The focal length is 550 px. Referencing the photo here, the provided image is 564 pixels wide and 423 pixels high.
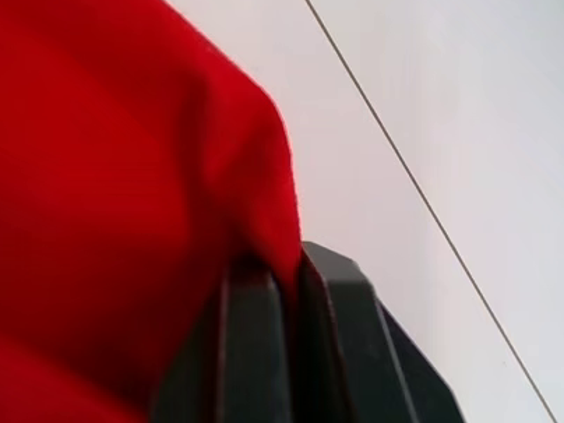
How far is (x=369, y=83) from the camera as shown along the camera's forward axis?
0.501 ft

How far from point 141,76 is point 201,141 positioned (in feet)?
0.051

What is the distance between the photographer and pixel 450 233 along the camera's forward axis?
6.55 inches

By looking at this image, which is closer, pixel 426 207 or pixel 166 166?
pixel 166 166

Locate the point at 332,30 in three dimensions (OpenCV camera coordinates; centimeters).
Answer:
(1.3, -4.8, 14.3)

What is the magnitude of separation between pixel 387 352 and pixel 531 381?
0.136 metres

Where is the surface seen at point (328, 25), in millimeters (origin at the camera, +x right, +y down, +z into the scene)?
(12, -48, 143)

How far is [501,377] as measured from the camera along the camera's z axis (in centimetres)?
17.2

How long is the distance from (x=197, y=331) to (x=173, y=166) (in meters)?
0.034

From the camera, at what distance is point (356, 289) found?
2.75 inches

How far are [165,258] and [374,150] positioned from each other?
85 millimetres

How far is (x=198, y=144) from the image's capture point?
9.2cm

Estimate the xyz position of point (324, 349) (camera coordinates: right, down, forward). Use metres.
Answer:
(0.005, 0.016, 0.066)

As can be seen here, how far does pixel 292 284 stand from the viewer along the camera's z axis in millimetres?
76

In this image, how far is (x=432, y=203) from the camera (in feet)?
0.536

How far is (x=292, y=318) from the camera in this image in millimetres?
75

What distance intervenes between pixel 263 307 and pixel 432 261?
0.349ft

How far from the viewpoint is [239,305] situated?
0.068 m
